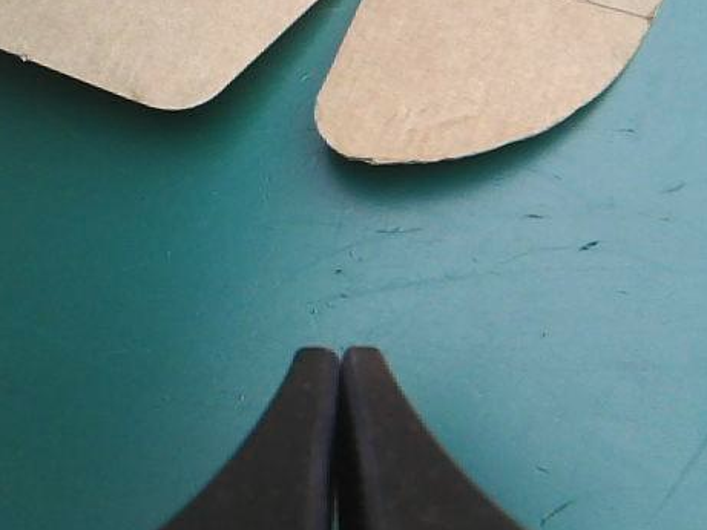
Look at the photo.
Looking through the camera, the spot at pixel (55, 261) is about 26 centimeters away.
Looking through the camera, the spot at pixel (459, 13) is about 26 centimeters away.
The spot at pixel (213, 213) and the spot at pixel (637, 293) sit about 14 centimeters from each other.
